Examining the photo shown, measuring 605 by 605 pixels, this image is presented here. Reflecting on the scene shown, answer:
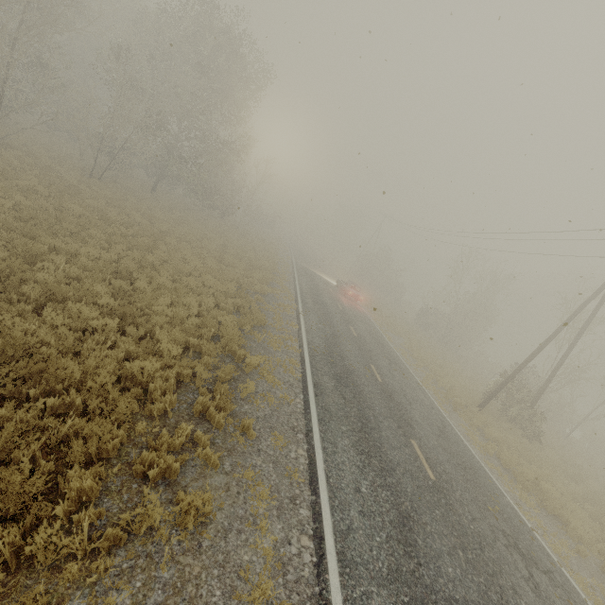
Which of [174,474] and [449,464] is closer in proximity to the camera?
[174,474]

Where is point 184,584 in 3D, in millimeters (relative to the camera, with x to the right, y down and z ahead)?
(-1496, 3587, 3846)

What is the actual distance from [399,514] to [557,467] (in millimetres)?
14164

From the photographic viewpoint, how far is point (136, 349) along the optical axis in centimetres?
719

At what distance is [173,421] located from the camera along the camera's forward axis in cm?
607

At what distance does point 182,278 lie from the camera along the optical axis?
478 inches

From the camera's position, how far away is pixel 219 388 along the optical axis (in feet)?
24.3

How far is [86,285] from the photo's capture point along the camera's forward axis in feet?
26.1

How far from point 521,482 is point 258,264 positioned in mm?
18913

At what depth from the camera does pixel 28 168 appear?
48.1 feet

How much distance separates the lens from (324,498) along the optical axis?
600cm

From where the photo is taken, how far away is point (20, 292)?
711 cm

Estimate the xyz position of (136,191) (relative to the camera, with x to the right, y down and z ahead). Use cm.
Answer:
(-1325, -887, 2416)

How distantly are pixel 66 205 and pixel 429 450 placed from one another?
1684 cm

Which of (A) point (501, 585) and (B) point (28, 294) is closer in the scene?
(A) point (501, 585)

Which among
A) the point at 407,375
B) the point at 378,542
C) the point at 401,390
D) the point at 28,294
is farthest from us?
the point at 407,375

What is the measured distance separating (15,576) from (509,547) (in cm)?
963

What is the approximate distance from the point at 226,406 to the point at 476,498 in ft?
25.0

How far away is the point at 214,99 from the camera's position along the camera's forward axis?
21.7 metres

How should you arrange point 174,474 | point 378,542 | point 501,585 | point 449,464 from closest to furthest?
point 174,474 → point 378,542 → point 501,585 → point 449,464

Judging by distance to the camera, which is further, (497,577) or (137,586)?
(497,577)

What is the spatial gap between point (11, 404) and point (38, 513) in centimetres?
172

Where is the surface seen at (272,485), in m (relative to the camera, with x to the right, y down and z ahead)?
(-0.58, 3.54, 5.86)
